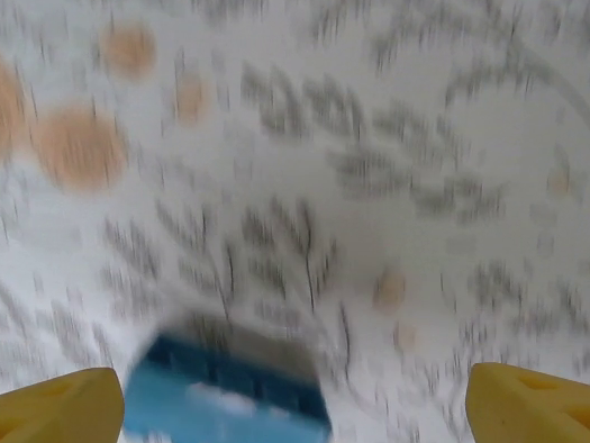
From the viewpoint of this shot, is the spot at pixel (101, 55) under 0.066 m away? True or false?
False

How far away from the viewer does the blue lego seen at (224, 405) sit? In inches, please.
5.5 in

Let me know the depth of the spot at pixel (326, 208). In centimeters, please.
15.9 cm

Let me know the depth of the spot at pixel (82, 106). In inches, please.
5.9 in

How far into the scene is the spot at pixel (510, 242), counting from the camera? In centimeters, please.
16.5 cm

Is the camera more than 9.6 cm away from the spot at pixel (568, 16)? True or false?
True

